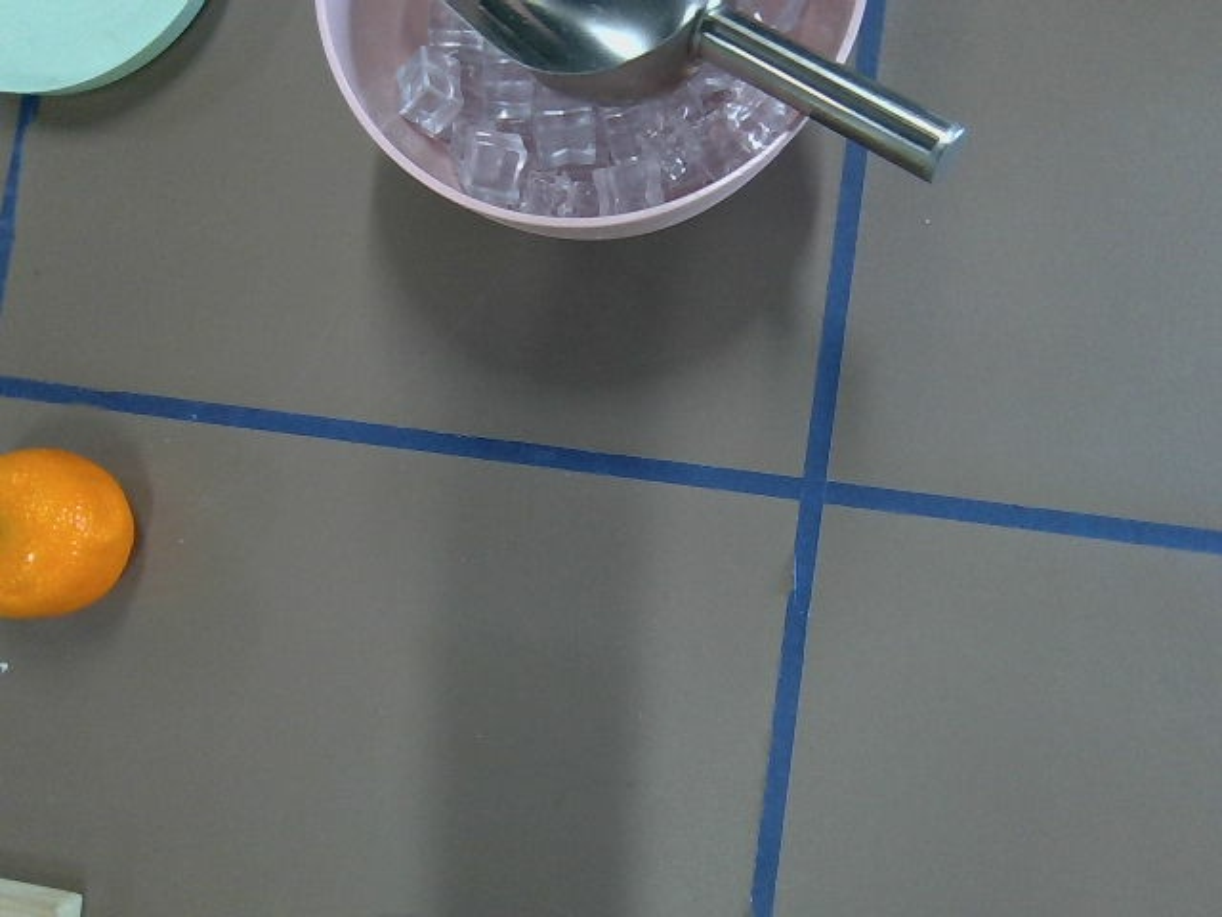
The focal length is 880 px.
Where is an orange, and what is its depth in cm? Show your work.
Position in the image: (65, 514)
Edge pixels: (67, 451), (67, 612)
Apparent size = 612 - 451 = 161 px
Actual size ≈ 7.1 cm
Depth = focal length * actual size / apparent size = 880 * 7.1 / 161 = 38.8 cm
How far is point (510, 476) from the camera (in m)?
0.40
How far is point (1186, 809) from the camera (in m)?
0.37
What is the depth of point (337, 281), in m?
0.41
